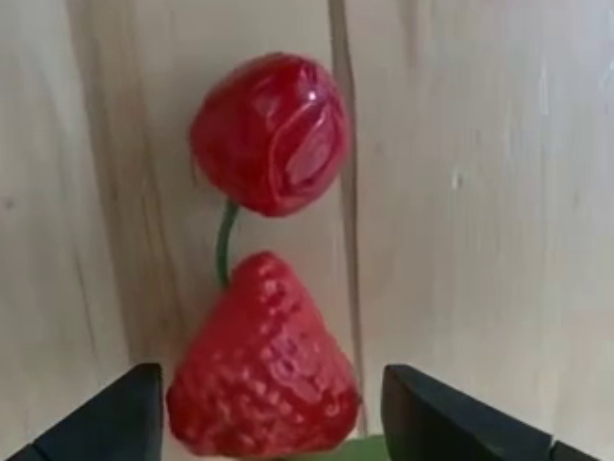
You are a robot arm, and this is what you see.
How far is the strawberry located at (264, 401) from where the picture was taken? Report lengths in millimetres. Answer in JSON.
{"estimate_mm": 93}
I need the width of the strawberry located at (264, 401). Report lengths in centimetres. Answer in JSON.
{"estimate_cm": 2.9}
